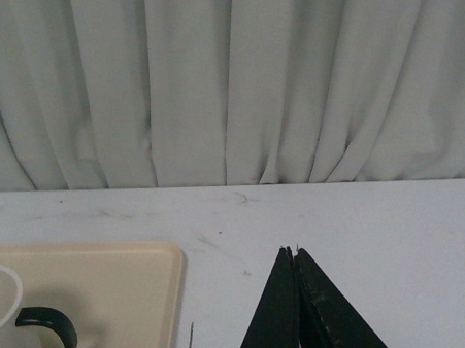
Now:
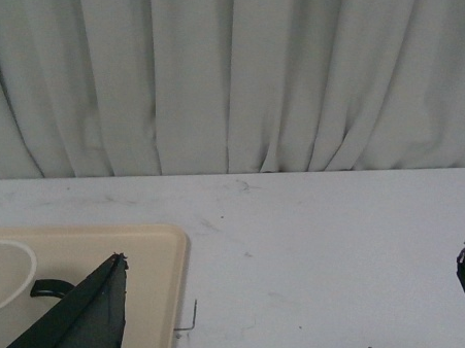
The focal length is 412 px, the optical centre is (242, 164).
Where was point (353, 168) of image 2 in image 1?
[355, 179]
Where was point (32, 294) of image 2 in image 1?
[17, 324]
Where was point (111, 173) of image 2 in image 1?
[106, 185]
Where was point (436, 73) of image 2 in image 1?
[442, 82]
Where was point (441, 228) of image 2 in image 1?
[448, 243]
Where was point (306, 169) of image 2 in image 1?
[307, 180]
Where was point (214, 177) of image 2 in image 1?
[212, 189]
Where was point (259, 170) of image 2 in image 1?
[258, 182]
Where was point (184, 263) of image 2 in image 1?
[180, 282]
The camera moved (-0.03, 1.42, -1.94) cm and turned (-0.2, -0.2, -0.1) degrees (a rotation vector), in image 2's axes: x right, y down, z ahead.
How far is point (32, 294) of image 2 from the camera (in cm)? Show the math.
Match in image 1: (17, 324)
Lens distortion: small
Corrected for the turn = (17, 324) rotated by (0.2, 0.2, 0.1) degrees = (19, 322)
Parallax in y = 322 - 294 = 28 px
Pixels from centre = 322 - 164 = 158 px
Depth = (focal length * move down - pixels from centre * move ahead) / parallax = (412 * 1.42 - 158 * (-1.94)) / 28 = (585.04 - (-306.52)) / 28 = 891.56 / 28 = 31.8 cm
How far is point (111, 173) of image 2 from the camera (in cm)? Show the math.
Match in image 1: (106, 185)
Lens distortion: small
Corrected for the turn = (106, 185) rotated by (0.2, 0.2, 0.1) degrees = (108, 183)
Parallax in y = 183 - 173 = 10 px
Pixels from centre = 183 - 164 = 19 px
Depth = (focal length * move down - pixels from centre * move ahead) / parallax = (412 * 1.42 - 19 * (-1.94)) / 10 = (585.04 - (-36.86)) / 10 = 621.9 / 10 = 62.2 cm
